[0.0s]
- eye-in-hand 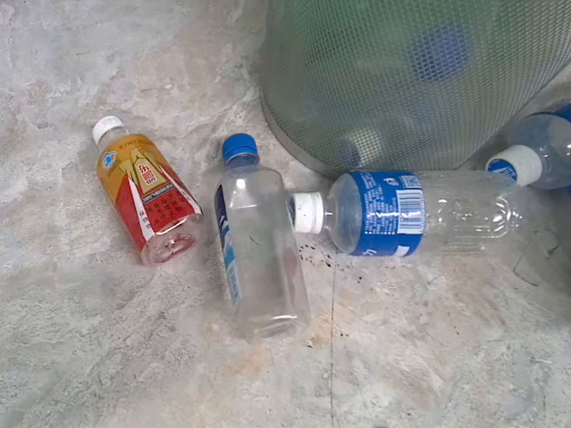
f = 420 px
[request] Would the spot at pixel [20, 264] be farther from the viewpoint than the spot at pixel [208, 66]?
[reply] No.
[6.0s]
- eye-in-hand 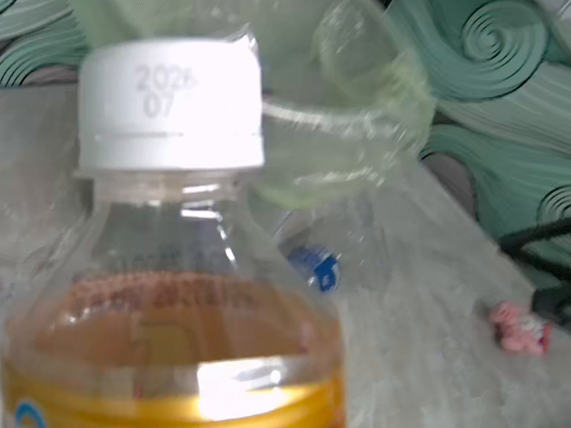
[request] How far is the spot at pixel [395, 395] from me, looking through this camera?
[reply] 544 mm.
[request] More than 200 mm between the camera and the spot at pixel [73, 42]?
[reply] Yes.
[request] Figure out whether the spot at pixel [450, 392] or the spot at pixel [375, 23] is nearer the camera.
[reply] The spot at pixel [375, 23].
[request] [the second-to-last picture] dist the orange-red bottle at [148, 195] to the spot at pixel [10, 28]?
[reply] 327 mm.
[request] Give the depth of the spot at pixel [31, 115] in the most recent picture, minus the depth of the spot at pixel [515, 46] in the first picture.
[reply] 237 mm.
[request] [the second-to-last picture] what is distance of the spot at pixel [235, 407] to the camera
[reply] 306 mm.
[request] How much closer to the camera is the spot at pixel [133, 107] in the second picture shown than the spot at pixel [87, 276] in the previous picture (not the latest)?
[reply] 262 mm.
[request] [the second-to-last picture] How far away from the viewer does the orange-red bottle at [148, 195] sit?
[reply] 306 mm.
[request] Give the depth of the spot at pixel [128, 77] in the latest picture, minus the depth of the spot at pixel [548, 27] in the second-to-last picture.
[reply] -213 mm.
